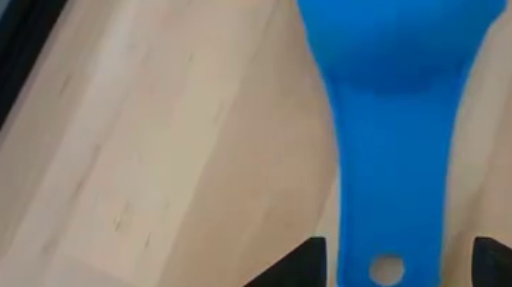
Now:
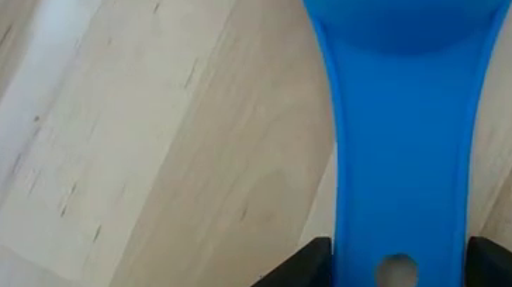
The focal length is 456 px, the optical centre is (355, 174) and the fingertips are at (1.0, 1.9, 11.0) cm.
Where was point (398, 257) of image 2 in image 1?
[389, 253]
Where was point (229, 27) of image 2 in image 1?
[250, 72]
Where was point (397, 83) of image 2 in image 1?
[387, 117]
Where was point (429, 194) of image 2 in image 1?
[413, 203]
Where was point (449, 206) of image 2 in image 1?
[429, 212]
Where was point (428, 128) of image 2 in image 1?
[412, 152]
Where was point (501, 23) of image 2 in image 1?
[471, 63]
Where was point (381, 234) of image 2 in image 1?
[377, 236]
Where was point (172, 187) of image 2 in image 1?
[206, 204]
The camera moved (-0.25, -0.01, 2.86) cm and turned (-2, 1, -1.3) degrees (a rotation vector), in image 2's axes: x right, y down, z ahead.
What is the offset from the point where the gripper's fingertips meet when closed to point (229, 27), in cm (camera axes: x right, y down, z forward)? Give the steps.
Same point in image 1: (250, 72)
Lens distortion: small
Corrected for the turn = (250, 72) rotated by (2, -1, 1.3) degrees = (243, 52)
Shift in y = 52 − 27 = 25 px
Pixels from centre = 52 − 174 = -122 px
Depth = (focal length × move down − pixels from centre × move ahead) ÷ shift = (456 × (-0.01) − (-122) × 2.86) ÷ 25 = (-4.56 − (-348.92)) ÷ 25 = 344.36 ÷ 25 = 13.8 cm
Right of the camera = (x − centre x) × depth ÷ focal length = (229 − 355) × 13.8 ÷ 456 = -3.8 cm
Down from the camera = (y − centre y) × depth ÷ focal length = (27 − 174) × 13.8 ÷ 456 = -4.4 cm
From the fingertips = (right, down, depth) − fingertips = (-3.8, -4.4, 13.8) − (1.0, 1.9, 11.0) = (-4.8, -6.3, 2.8) cm
Between the fingers? no
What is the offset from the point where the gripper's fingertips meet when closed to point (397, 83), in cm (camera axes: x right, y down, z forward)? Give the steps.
Same point in image 1: (387, 117)
Lens distortion: small
Corrected for the turn = (387, 117) rotated by (2, -1, 1.3) degrees = (381, 101)
Shift in y = 101 − 83 = 18 px
Pixels from centre = 101 − 174 = -73 px
Depth = (focal length × move down − pixels from centre × move ahead) ÷ shift = (456 × (-0.01) − (-73) × 2.86) ÷ 18 = (-4.56 − (-208.78)) ÷ 18 = 204.22 ÷ 18 = 11.3 cm
Right of the camera = (x − centre x) × depth ÷ focal length = (397 − 355) × 11.3 ÷ 456 = 1.0 cm
Down from the camera = (y − centre y) × depth ÷ focal length = (83 − 174) × 11.3 ÷ 456 = -2.3 cm
From the fingertips = (right, down, depth) − fingertips = (1.0, -2.3, 11.3) − (1.0, 1.9, 11.0) = (0.0, -4.2, 0.3) cm
Between the fingers? no
